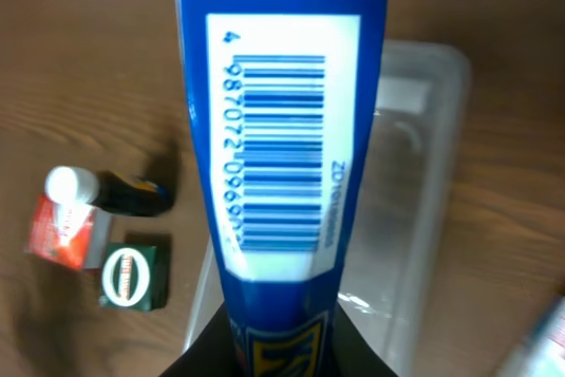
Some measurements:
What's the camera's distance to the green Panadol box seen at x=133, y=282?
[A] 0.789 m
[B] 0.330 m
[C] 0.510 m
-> [B]
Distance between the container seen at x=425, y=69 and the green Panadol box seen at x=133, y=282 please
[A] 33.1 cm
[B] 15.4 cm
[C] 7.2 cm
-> [A]
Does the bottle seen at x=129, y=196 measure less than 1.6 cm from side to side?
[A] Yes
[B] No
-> [B]
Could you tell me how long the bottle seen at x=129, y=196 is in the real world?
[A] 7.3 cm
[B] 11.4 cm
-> [B]
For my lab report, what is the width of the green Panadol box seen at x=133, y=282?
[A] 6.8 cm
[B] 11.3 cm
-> [A]
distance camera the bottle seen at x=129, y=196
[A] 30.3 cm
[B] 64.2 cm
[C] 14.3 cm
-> [A]
